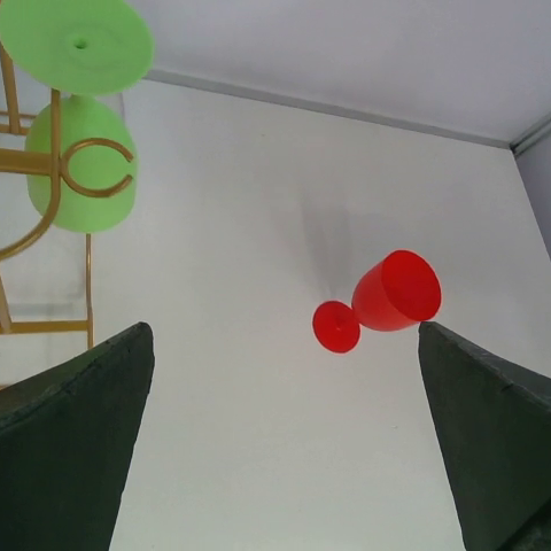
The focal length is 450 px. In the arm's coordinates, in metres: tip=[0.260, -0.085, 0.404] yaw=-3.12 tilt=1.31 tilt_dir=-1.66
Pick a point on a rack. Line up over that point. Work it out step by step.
Rack: pixel (1, 156)
Where the gripper would land: (150, 428)
Error right in the image ~ -0.111 m
Error up in the image ~ 0.086 m
Image right, in the arm's axes = (cos(yaw), sin(yaw)) = (cos(-3.12), sin(-3.12)) = (-1.000, -0.022)
Image up, in the arm's axes = (-sin(yaw), cos(yaw)) = (0.022, -1.000)
Move = error right * image right + error up * image up = -0.111 * (-1.000, -0.022) + 0.086 * (0.022, -1.000) = (0.113, -0.084) m
Goal = tip + move = (0.260, -0.085) + (0.113, -0.084) = (0.373, -0.169) m
Distance to move = sqrt(0.113**2 + (-0.084)**2) = 0.141 m
Lined up before moving (within 0.02 m)? 0.141 >= 0.02, so no
